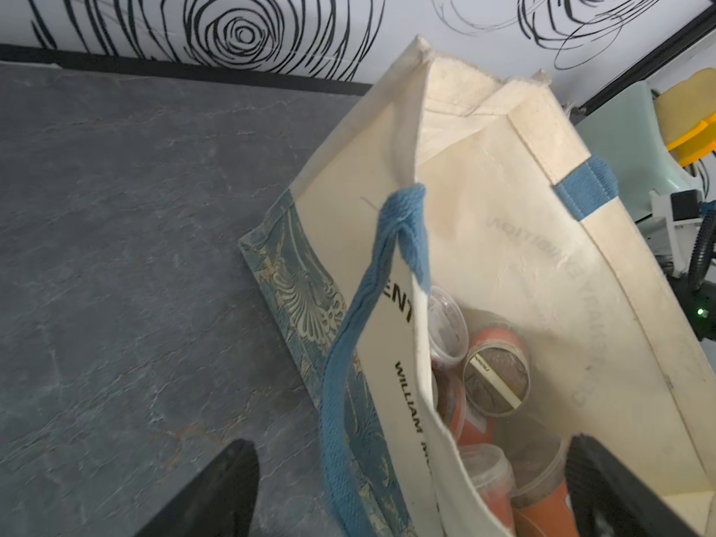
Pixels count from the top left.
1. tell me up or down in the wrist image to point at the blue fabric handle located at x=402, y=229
Up.
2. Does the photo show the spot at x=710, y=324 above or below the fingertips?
Above.
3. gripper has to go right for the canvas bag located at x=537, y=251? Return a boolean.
True
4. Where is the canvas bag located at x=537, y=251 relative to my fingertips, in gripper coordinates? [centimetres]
10.8 centimetres right, then 7.3 centimetres down, then 23.1 centimetres forward.
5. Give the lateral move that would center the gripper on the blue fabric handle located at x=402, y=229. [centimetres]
0.4 centimetres left.
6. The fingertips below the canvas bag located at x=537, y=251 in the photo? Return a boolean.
True.
